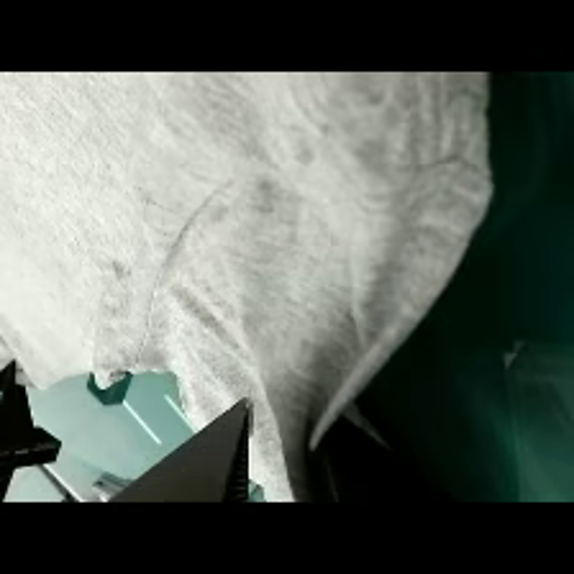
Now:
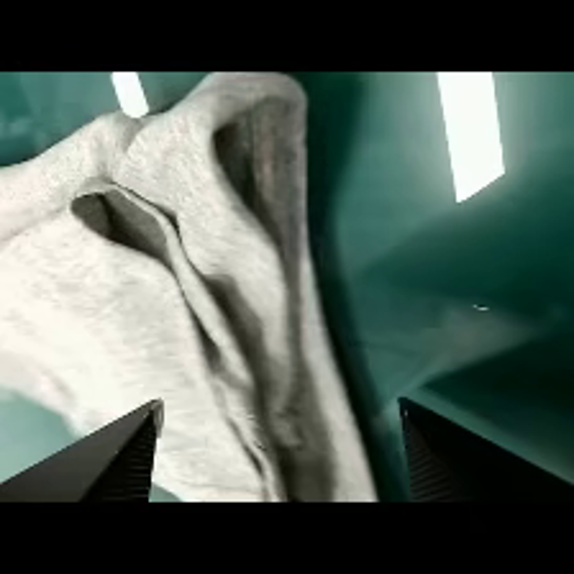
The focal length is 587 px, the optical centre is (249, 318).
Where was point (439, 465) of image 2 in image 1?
on the gripper
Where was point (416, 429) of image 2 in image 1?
on the gripper
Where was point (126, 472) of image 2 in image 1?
on the gripper
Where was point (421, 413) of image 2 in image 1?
on the gripper
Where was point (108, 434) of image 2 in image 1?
on the gripper
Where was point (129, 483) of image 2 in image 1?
on the gripper
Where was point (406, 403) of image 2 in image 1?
on the gripper
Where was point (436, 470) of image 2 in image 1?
on the gripper
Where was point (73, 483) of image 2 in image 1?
on the gripper
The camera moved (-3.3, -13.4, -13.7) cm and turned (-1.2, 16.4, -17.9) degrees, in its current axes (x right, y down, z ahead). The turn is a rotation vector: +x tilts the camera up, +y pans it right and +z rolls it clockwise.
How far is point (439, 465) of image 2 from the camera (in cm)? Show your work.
Same point in image 1: it moves with the camera, so can't triangulate
Depth ≈ 16.0 cm
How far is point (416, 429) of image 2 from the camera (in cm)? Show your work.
Same point in image 1: it moves with the camera, so can't triangulate
Depth ≈ 17.7 cm
